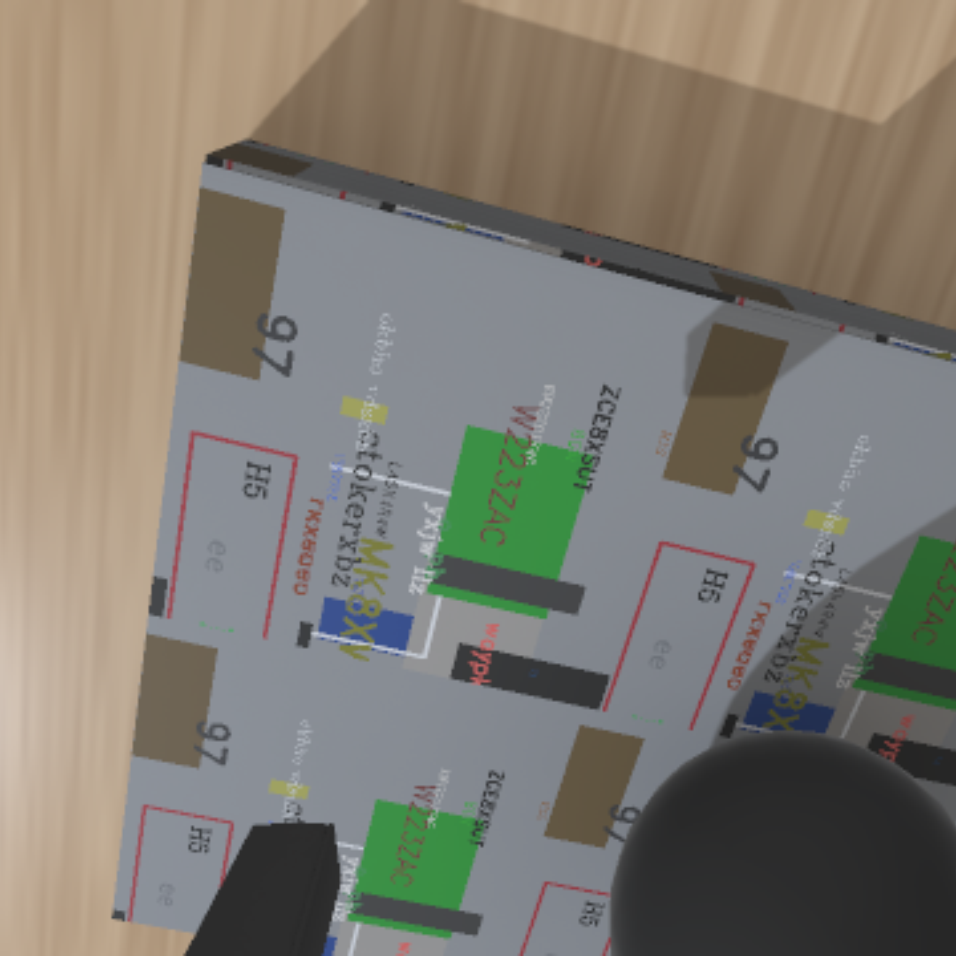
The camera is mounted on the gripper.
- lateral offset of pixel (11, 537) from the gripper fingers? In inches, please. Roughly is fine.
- left: 4 in
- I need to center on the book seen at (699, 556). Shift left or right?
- right
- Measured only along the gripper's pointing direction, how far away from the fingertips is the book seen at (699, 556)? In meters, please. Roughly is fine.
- 0.05 m
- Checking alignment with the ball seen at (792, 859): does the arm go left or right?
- right
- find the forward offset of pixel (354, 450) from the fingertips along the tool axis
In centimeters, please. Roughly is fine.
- 5 cm
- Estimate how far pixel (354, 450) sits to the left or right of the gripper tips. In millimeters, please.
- left: 42 mm
